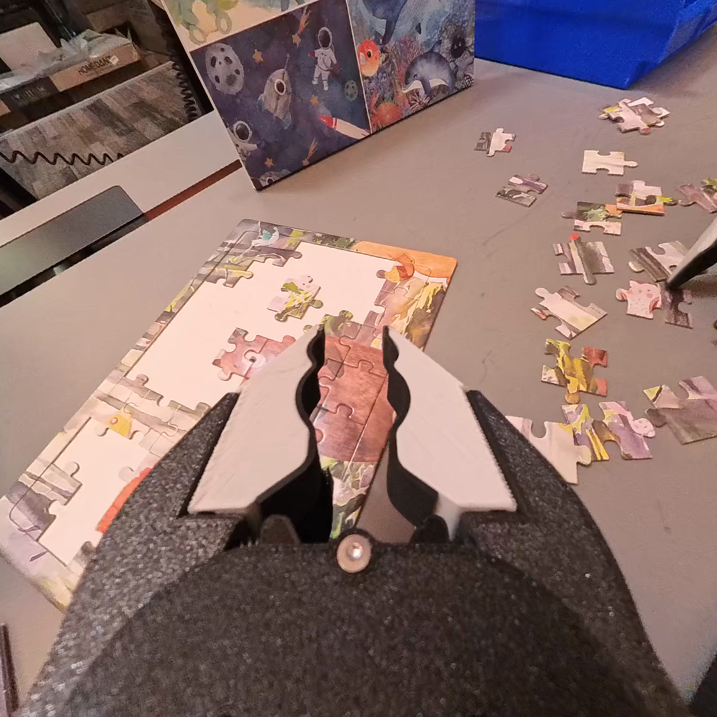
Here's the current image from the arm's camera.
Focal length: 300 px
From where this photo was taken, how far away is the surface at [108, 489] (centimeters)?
18.9cm
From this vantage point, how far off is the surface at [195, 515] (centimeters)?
6.1cm
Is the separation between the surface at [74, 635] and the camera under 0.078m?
yes
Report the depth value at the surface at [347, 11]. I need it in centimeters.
27.6cm
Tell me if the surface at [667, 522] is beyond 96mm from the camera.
yes
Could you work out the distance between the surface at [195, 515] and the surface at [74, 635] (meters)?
0.021m
